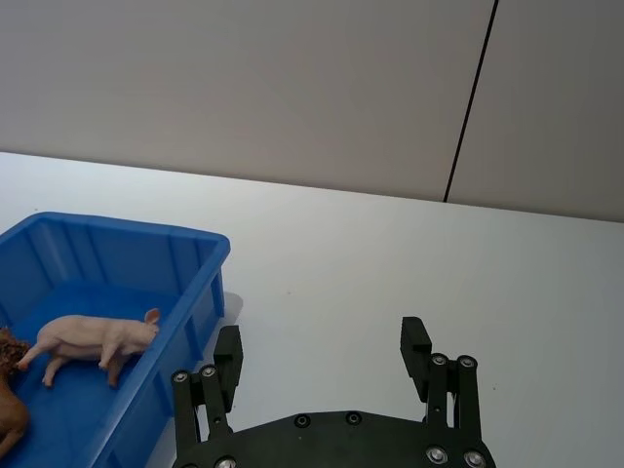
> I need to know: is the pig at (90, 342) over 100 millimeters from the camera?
Yes.
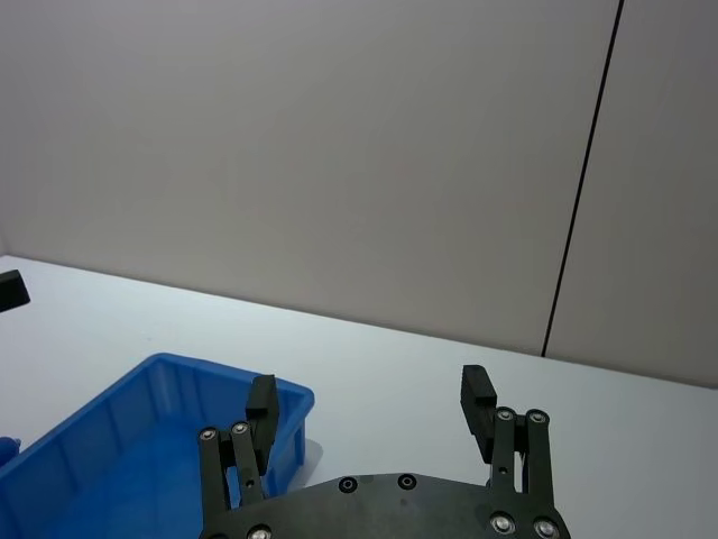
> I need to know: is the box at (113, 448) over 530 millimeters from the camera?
No.
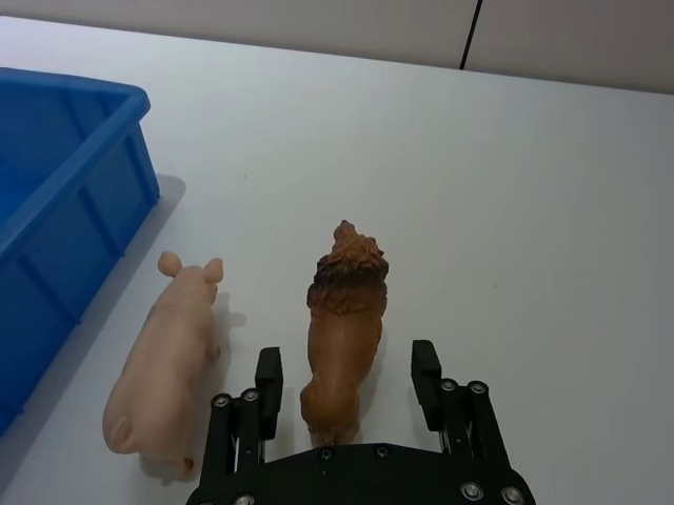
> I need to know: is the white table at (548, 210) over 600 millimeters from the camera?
No.
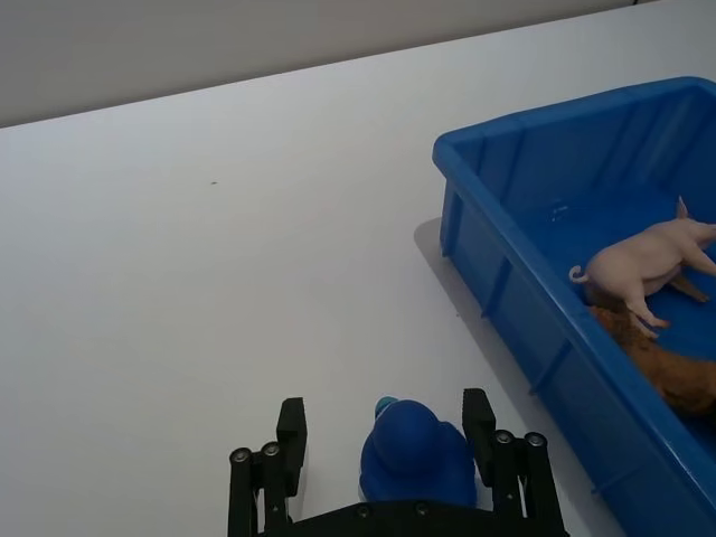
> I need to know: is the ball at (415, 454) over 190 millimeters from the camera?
No.
